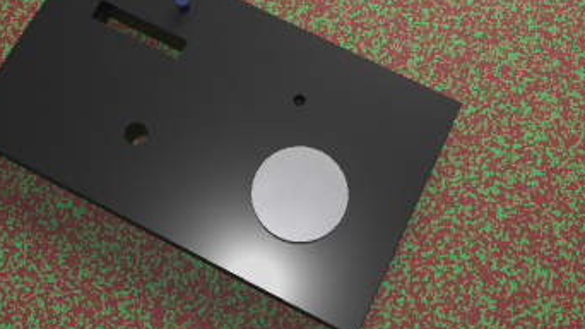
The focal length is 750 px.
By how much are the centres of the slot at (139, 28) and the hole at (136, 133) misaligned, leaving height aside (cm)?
5.3

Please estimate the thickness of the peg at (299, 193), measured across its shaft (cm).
4.3

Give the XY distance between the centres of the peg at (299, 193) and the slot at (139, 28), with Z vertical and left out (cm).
11.3

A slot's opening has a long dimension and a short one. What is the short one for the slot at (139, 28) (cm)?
1.1

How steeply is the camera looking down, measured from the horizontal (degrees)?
76

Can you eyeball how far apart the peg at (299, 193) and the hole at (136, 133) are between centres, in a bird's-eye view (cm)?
8.1

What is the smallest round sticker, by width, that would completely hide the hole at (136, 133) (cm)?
1.1

